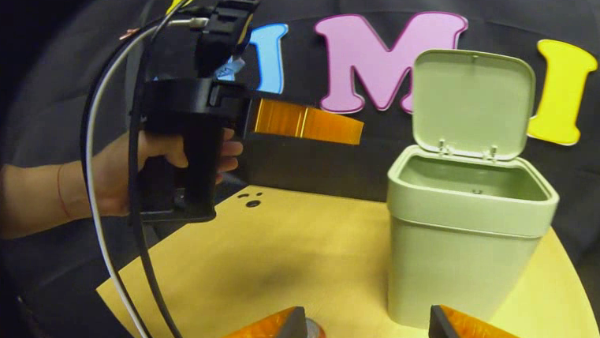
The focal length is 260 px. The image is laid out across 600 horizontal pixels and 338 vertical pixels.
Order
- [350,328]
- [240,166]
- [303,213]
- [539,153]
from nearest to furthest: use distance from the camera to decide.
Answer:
[350,328] → [539,153] → [303,213] → [240,166]

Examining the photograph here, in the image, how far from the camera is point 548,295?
250 millimetres

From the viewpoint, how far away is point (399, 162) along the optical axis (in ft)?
1.011

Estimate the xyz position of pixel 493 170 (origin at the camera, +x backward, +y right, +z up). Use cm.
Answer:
(-32.7, 31.3, 0.8)

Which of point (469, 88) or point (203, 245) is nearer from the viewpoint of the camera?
point (469, 88)

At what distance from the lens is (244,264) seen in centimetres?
54.2

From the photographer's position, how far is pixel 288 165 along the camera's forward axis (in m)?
0.835

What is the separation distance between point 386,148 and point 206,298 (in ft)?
1.922

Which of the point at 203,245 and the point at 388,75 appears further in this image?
the point at 203,245

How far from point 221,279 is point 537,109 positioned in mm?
833

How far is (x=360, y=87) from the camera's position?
0.571m

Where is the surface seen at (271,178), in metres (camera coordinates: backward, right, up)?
(-0.911, -0.103, -0.038)

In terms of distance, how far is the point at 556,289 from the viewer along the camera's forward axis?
0.833ft

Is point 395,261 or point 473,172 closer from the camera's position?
point 395,261

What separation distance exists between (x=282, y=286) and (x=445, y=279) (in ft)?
1.067

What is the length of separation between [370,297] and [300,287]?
0.138 meters

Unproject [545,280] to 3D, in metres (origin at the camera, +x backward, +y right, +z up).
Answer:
(-0.289, 0.508, -0.257)

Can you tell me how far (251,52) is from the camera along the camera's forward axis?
656 millimetres

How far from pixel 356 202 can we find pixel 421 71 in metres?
0.540

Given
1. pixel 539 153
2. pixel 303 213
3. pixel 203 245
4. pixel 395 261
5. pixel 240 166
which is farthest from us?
pixel 240 166

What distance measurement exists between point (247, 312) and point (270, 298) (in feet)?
0.180

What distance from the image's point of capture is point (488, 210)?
0.610 feet

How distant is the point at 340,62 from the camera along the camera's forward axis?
1.848 feet
